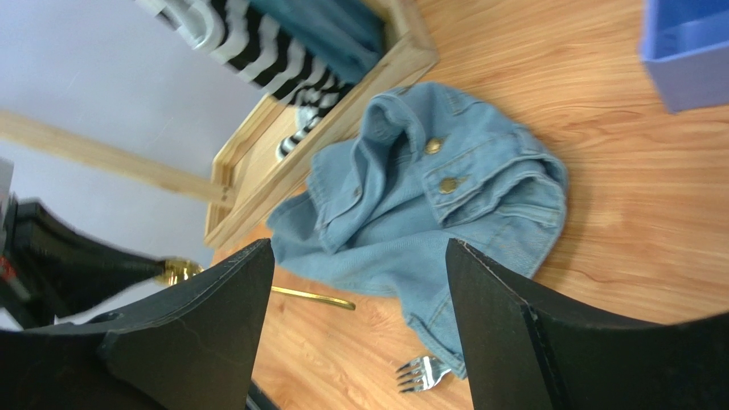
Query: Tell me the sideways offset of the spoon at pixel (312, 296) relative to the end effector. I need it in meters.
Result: left: 0.064
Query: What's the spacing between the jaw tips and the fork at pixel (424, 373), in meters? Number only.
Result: 0.236
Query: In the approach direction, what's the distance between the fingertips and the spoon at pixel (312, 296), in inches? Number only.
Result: 5.5
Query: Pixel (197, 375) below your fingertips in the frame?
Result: yes
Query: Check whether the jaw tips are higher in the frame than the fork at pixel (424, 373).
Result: yes
